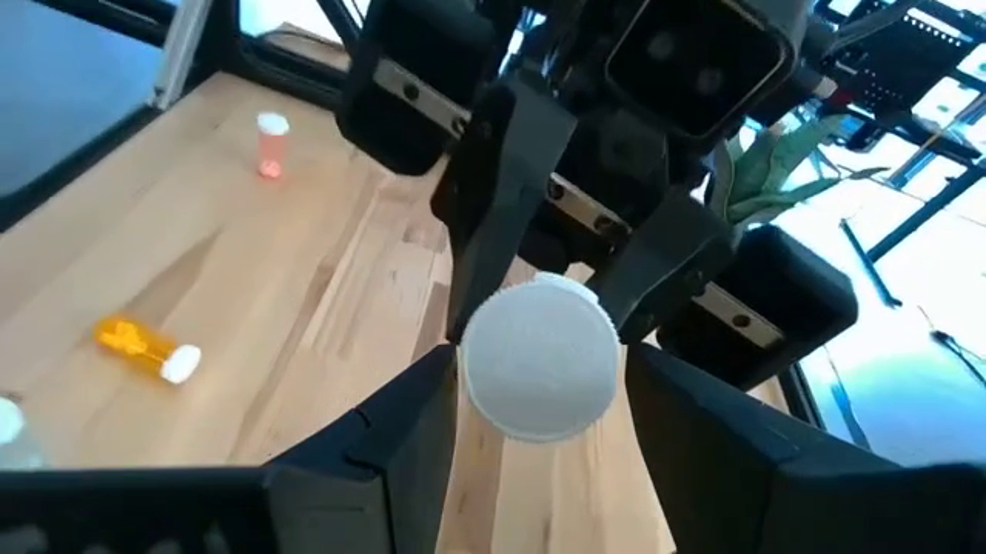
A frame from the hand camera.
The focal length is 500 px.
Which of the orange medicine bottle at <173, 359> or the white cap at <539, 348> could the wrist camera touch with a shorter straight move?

the white cap

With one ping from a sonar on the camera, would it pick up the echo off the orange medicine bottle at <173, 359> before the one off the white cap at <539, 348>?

no

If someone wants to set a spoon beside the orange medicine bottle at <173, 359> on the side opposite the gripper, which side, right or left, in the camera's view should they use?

left

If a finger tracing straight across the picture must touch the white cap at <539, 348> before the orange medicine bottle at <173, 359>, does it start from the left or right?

right

